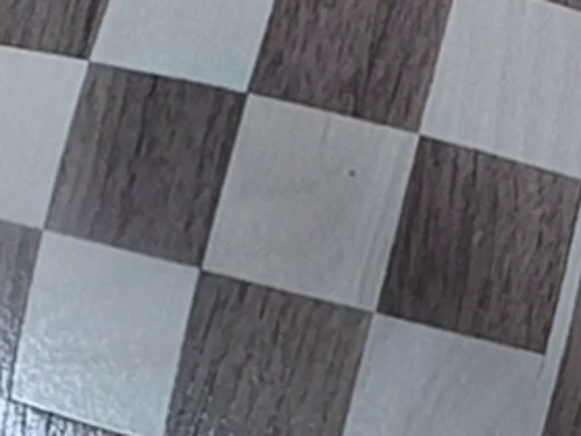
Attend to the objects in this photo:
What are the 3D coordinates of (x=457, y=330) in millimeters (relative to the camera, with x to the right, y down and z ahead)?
(27, 18, 113)

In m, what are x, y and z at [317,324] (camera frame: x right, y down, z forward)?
(0.004, 0.017, 0.115)

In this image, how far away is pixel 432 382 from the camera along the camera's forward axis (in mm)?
112

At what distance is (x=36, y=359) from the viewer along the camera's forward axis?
0.388 ft

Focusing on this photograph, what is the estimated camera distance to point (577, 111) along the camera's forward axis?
115 mm

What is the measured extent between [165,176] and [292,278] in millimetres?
28

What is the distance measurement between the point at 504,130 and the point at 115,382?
0.258 feet

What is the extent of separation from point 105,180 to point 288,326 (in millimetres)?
40

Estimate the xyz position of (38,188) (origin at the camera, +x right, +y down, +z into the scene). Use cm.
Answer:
(-4.5, -0.6, 12.1)

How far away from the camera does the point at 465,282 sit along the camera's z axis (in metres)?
0.11

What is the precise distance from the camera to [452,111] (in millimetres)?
116

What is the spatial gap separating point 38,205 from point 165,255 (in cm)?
2.6

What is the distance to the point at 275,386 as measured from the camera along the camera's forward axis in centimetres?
11.4

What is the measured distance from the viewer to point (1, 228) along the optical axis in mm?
121

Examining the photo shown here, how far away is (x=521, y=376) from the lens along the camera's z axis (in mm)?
111

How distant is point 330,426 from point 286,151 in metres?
0.05

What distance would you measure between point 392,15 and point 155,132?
0.148 ft

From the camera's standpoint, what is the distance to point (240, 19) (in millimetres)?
121
